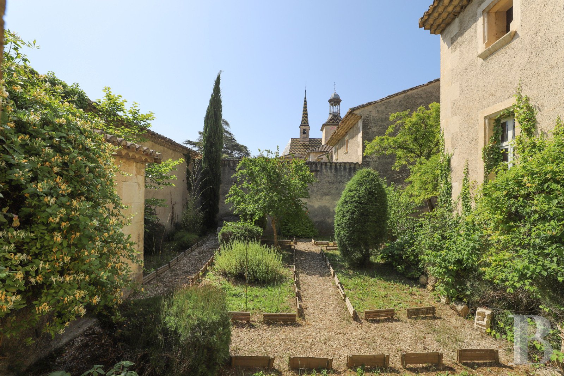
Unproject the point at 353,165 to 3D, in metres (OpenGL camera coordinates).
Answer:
(3.68, 1.14, -14.86)

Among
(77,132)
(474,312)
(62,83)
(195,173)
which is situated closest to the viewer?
(77,132)

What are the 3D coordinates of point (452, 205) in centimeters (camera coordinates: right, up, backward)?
(407, -41, -689)

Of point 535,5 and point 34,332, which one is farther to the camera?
point 535,5

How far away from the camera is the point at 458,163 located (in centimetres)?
685

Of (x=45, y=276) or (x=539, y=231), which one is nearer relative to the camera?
(x=45, y=276)

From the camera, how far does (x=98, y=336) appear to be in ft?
10.7

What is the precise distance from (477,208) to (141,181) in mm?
6723

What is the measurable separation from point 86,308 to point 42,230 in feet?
6.60

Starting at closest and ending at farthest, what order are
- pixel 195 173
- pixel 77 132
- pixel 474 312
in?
pixel 77 132 < pixel 474 312 < pixel 195 173

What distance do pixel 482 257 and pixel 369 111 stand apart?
10417mm

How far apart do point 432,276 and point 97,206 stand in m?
7.31

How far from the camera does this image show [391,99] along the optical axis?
14.2m

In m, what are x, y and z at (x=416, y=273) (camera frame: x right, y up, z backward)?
(3.61, -2.30, -7.75)

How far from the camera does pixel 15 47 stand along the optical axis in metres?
3.93

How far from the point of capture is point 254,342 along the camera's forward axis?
4535 millimetres

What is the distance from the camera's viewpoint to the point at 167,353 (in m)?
3.02

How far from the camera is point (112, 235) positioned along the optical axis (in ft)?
9.39

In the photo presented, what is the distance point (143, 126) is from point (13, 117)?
5.79 metres

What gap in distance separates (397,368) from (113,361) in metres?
3.52

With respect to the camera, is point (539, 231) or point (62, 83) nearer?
point (539, 231)

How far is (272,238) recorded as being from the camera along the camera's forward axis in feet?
44.2

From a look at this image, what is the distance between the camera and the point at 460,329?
5070mm
